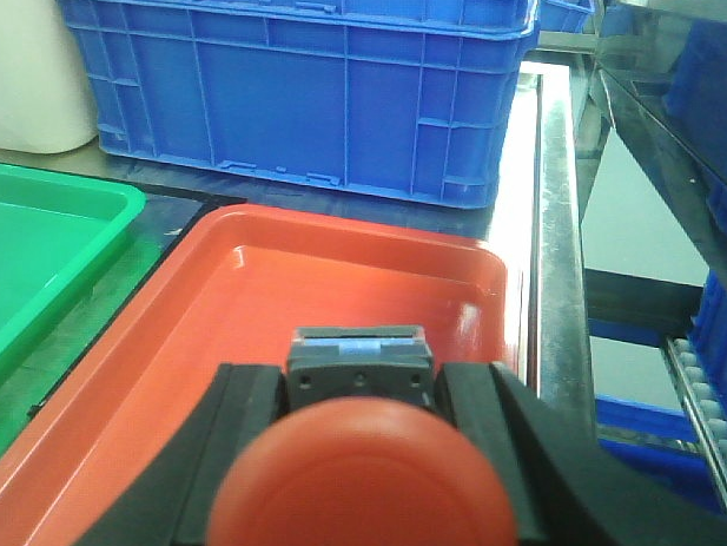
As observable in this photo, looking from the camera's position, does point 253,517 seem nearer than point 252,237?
Yes

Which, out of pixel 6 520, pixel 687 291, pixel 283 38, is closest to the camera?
pixel 6 520

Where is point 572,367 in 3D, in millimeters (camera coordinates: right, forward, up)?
(132, 373, -60)

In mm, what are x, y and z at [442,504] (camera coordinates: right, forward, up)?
(10, 74, -29)

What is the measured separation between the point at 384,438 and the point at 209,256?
0.409m

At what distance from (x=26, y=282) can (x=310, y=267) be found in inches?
8.68

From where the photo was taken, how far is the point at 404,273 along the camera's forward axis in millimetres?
470

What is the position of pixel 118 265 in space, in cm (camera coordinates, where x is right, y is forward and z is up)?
(-20.0, 47.8, 0.6)

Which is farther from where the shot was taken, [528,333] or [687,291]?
[687,291]

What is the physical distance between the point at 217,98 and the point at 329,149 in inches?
4.49

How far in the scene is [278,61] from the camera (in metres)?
0.499

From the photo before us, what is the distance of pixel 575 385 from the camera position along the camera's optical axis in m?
0.363

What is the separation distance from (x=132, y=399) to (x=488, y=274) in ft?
0.869

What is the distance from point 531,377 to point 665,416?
838mm

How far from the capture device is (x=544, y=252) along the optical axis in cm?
46.6

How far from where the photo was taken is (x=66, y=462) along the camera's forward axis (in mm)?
331

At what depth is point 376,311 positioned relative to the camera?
0.438 m

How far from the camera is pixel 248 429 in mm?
95

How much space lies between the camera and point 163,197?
55.8 centimetres

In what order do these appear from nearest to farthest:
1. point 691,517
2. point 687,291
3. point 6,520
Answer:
point 691,517, point 6,520, point 687,291

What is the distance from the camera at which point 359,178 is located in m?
0.555

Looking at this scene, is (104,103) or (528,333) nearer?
(528,333)

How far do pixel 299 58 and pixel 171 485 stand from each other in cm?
46.3
